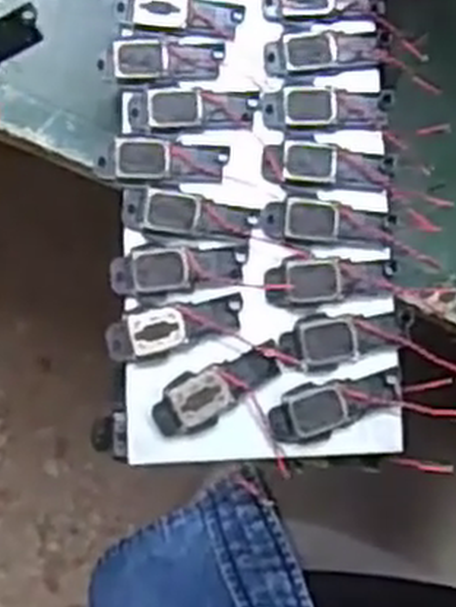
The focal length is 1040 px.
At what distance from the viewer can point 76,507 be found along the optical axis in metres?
1.028

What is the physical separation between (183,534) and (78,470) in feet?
1.832

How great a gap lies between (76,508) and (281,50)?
0.776 meters

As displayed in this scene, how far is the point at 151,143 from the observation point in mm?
313

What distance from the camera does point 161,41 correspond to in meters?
0.316

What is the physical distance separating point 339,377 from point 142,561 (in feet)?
0.650

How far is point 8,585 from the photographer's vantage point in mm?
1018

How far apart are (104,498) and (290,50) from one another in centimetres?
76.8

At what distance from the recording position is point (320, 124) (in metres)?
0.317

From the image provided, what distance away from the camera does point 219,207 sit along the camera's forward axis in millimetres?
314

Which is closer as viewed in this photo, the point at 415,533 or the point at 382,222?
the point at 382,222

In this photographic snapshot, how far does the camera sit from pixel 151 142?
31.3cm

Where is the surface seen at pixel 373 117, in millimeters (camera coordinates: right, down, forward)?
(45, -58, 320)

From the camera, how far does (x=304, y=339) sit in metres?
0.312

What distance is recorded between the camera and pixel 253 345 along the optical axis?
31.2 centimetres

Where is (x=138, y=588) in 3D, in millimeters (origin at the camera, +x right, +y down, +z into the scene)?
(-37, 119, 460)

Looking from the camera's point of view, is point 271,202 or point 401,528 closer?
point 271,202

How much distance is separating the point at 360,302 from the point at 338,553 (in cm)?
17.8

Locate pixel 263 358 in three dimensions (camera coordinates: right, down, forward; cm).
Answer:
(1.1, 1.6, 31.2)

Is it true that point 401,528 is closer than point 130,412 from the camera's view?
No
